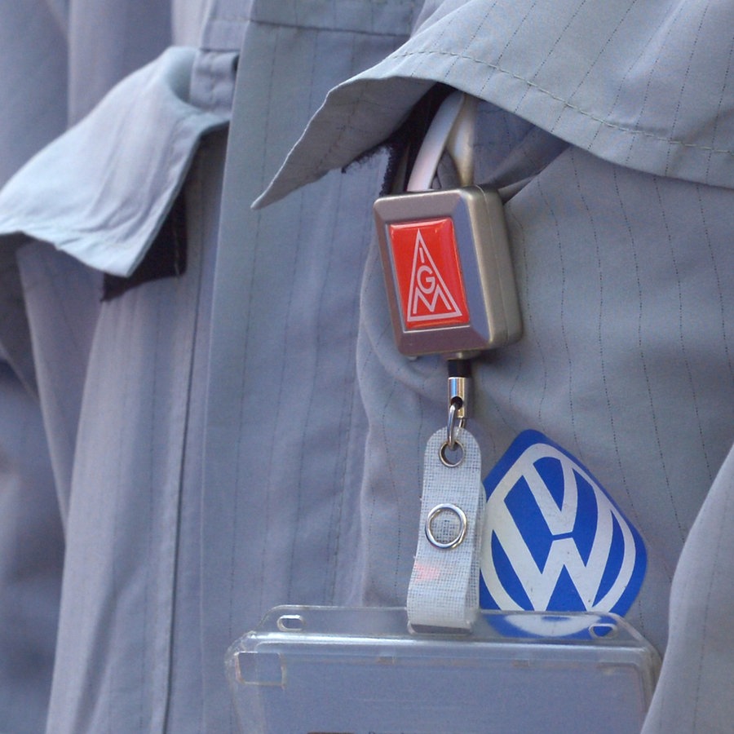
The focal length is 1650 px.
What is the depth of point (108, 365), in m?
0.523
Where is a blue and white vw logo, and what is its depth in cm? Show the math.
Position in the image: (555, 535)
Edge pixels: (503, 457), (617, 613)
Size in pixels = √((617 - 503)² + (613 - 457)²) = 193 px
Physical size ≈ 4.2 cm
Distance from the camera = focal length · physical size / size in pixels = 1650 · 4.2 / 193 = 35.9 cm
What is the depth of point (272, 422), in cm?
46.2
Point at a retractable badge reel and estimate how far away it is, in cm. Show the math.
Position in the image: (448, 324)
Edge pixels: (448, 100), (448, 626)
Size in pixels = 626 - 100 = 526 px
Physical size ≈ 11.5 cm
Distance from the camera = focal length · physical size / size in pixels = 1650 · 11.5 / 526 = 36.1 cm
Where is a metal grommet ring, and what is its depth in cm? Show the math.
Position in the image: (446, 526)
Edge pixels: (442, 550), (450, 503)
Size in pixels = √((450 - 442)² + (550 - 503)²) = 48 px
Physical size ≈ 1.0 cm
Distance from the camera = focal length · physical size / size in pixels = 1650 · 1.0 / 48 = 34.4 cm
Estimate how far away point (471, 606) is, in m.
0.357
